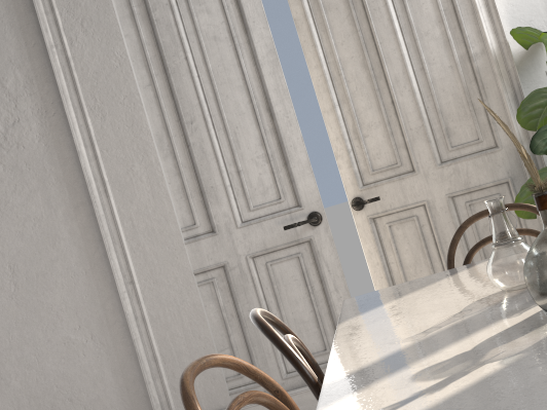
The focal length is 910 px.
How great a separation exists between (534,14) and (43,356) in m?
3.24

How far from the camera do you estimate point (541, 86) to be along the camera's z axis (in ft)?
15.6

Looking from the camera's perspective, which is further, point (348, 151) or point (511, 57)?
point (348, 151)

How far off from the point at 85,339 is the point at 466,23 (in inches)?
106

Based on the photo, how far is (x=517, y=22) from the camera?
475cm

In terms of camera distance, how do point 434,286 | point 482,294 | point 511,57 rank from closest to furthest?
point 482,294 < point 434,286 < point 511,57

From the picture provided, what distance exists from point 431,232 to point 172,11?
1889 mm

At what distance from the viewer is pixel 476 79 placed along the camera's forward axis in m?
4.85

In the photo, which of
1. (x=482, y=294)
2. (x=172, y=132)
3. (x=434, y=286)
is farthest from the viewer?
(x=172, y=132)

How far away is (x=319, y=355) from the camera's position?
16.3ft

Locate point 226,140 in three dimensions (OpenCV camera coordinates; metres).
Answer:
(-0.26, -0.36, 4.98)

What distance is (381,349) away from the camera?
1.93m

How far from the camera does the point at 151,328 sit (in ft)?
16.5

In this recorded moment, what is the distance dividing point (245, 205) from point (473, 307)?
298 cm

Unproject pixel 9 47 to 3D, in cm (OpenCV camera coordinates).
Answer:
(-147, -88, 506)

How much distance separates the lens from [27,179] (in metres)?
5.08

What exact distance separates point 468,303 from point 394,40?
3.09 m

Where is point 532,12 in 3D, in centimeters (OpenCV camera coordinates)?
(136, -101, 474)

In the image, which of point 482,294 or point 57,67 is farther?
point 57,67

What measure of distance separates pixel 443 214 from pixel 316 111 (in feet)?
136

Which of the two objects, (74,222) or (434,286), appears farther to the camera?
(74,222)

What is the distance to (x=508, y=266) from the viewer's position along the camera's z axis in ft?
6.90

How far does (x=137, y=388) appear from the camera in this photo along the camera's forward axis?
5.05 m
